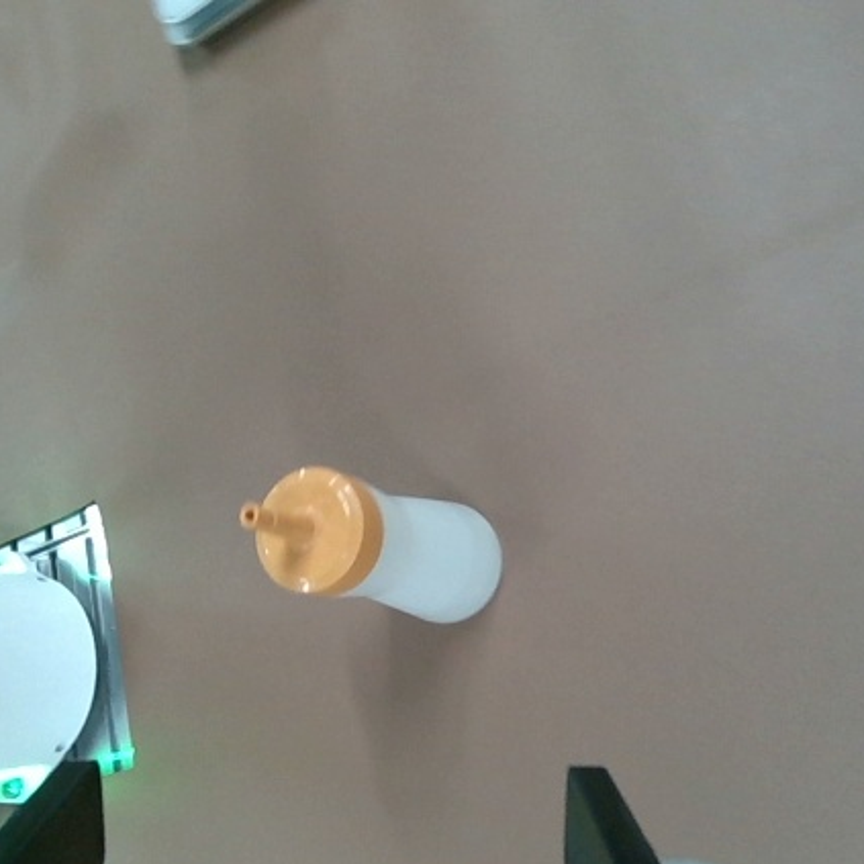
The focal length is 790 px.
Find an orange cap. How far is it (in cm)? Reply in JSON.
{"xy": [317, 521], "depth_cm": 32.5}
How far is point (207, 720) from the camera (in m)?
0.523
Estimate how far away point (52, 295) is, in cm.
66.7
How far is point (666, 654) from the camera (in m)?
0.407
